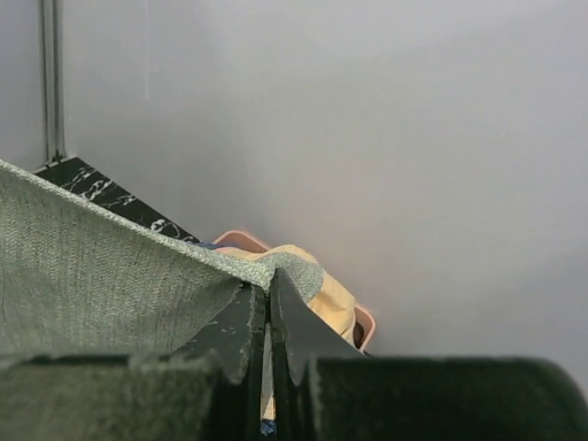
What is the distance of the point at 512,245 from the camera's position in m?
0.60

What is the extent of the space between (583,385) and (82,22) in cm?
99.2

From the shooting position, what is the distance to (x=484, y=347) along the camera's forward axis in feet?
2.27

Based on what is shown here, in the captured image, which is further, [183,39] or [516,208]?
[183,39]

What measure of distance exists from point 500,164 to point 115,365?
0.60 meters

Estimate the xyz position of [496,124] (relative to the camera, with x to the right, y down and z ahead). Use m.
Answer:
(0.242, -0.115, 0.545)

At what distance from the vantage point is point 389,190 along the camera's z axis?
25.57 inches

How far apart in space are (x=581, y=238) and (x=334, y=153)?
33.1cm

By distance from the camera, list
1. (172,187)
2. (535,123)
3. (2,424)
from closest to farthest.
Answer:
1. (2,424)
2. (535,123)
3. (172,187)

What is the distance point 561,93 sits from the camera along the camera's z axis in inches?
19.70

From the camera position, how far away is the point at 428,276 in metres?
0.68

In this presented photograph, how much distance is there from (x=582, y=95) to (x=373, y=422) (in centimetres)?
57.2

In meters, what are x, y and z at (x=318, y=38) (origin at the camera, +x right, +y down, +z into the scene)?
(0.032, -0.243, 0.598)

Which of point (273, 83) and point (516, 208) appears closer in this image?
point (516, 208)

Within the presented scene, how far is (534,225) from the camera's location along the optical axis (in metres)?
0.58

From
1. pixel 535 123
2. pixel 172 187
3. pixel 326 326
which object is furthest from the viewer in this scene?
pixel 172 187

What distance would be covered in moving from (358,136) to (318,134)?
0.06 m

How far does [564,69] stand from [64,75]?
85.2cm

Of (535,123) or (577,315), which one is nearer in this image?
(535,123)

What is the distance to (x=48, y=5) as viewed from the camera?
2.544ft

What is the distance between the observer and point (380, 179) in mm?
649

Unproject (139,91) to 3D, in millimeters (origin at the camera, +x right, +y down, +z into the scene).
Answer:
(-278, -233, 793)

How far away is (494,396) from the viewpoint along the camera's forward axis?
33 mm
